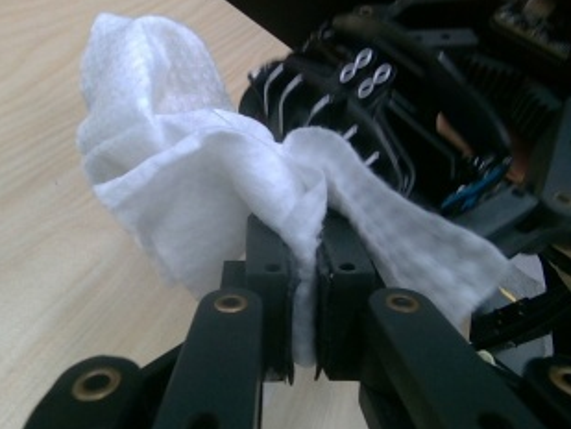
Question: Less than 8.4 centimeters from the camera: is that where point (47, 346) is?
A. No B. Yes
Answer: A

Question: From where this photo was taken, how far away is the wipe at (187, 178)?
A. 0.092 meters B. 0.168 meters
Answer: A

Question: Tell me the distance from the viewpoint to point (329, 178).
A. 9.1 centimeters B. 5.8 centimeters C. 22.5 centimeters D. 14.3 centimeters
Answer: A

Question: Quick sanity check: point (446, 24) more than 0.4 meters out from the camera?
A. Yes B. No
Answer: B

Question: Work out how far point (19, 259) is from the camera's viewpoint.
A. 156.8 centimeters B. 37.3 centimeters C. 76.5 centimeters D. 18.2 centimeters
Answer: D

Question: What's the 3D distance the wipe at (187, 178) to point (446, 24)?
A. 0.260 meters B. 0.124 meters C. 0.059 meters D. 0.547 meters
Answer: B

